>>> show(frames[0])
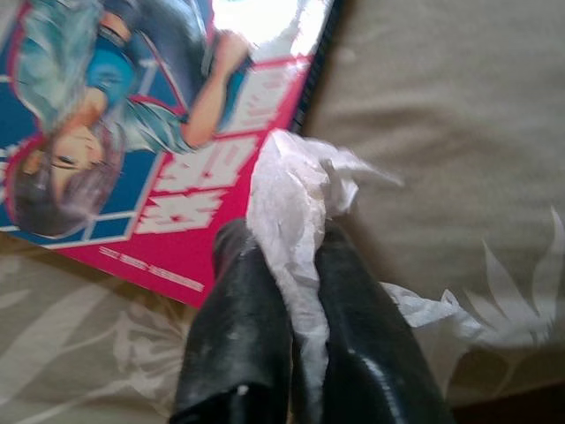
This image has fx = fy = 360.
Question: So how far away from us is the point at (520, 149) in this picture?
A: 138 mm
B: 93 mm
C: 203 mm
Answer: A

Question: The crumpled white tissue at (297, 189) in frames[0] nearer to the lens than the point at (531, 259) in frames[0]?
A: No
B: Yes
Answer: B

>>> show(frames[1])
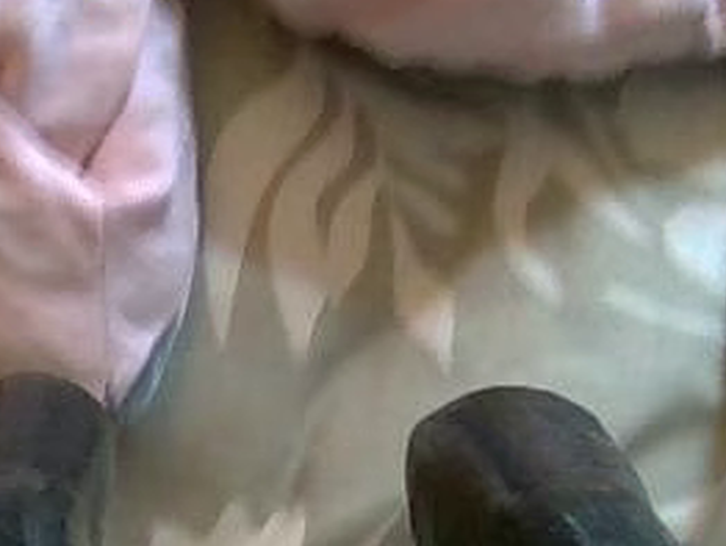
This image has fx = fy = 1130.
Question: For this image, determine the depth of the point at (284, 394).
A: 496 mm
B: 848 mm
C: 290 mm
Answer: C

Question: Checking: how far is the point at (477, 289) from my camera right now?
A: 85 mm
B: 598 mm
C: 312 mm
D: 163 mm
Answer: C

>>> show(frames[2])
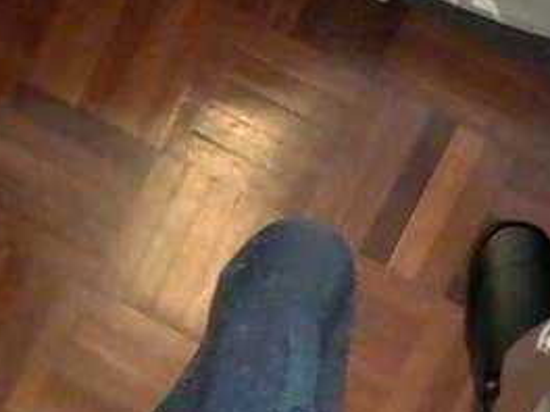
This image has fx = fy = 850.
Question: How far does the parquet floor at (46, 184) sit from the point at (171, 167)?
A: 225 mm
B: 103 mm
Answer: B

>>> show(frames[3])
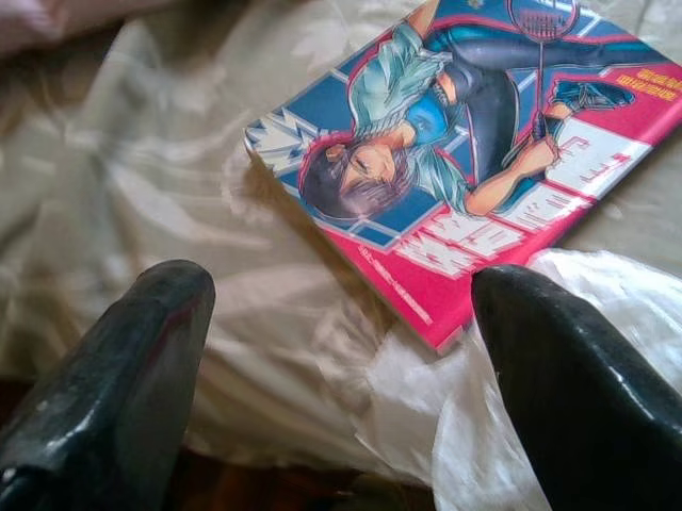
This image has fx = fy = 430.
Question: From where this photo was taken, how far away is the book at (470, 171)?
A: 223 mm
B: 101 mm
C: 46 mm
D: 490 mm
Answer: A

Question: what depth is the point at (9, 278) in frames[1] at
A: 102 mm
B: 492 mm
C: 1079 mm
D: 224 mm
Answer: D

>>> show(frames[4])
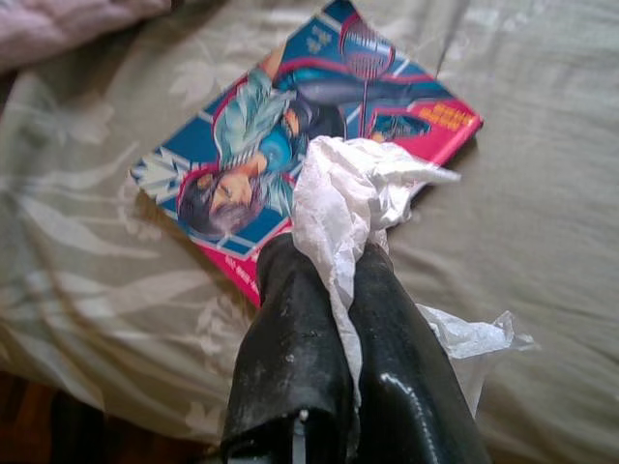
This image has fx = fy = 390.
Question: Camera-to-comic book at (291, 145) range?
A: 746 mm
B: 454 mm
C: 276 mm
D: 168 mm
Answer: C

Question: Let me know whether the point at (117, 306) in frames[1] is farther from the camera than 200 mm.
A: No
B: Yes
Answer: B

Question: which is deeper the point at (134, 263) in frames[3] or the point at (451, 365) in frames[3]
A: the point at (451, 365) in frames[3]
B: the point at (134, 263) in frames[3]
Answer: B

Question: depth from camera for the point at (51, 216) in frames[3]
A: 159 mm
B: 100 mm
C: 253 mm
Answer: C

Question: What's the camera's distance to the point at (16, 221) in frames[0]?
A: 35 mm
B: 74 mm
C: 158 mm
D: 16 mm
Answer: C

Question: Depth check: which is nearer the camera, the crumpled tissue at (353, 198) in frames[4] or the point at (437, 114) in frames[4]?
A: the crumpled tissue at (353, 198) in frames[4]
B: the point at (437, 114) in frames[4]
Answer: A

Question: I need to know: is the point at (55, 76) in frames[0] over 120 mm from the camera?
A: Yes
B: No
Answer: A

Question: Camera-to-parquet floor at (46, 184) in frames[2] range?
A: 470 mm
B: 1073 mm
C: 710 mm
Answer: C

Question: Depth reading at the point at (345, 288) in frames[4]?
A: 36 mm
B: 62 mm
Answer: B

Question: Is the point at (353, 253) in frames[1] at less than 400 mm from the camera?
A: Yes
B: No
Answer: A

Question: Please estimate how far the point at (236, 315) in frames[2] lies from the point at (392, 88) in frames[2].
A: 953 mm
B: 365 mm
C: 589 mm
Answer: C

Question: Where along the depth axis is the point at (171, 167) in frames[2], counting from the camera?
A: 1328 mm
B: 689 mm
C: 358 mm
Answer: B

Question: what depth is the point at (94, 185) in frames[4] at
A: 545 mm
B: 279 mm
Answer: B

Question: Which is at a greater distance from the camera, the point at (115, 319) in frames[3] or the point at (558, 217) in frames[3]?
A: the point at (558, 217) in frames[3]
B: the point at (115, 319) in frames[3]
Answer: A

